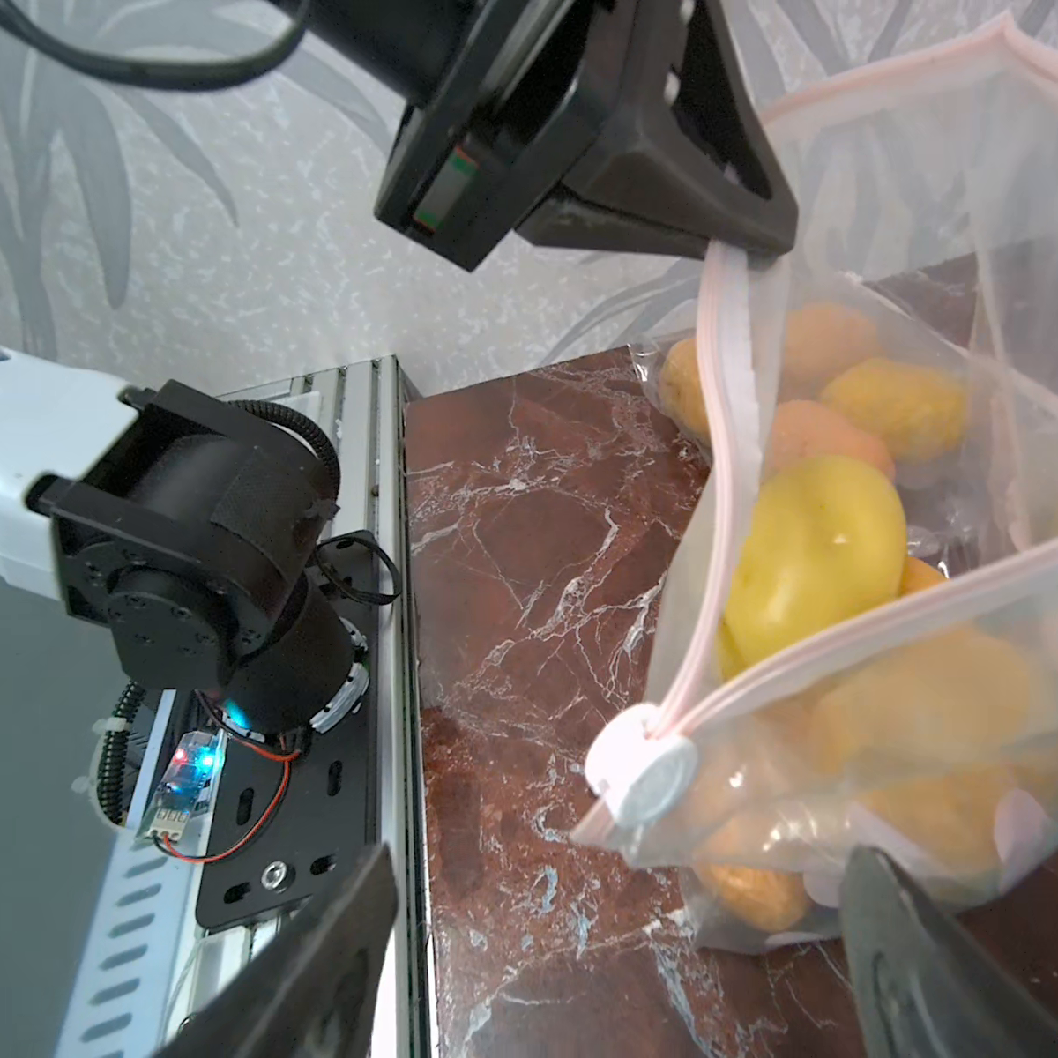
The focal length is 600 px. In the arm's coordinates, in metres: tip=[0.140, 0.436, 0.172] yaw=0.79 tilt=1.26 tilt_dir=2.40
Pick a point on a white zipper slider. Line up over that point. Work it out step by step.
White zipper slider: at (642, 770)
Going straight down, the gripper lands at: (668, 1039)
Error right in the picture ≈ 0.002 m
Error up in the picture ≈ 0.028 m
Picture right, in the arm's axes = (cos(yaw), sin(yaw)) = (cos(0.79), sin(0.79)) = (0.704, 0.710)
Picture up, in the arm's axes = (-sin(yaw), cos(yaw)) = (-0.710, 0.704)
Move = error right · picture right + error up · picture up = 0.002 · (0.704, 0.710) + 0.028 · (-0.710, 0.704) = (-0.018, 0.021) m
Goal = tip + move = (0.140, 0.436) + (-0.018, 0.021) = (0.122, 0.457) m
Distance to move = √((-0.018)² + 0.021²) = 0.028 m
Already lined up (within 0.02 m)? 0.028 ≥ 0.02, so no
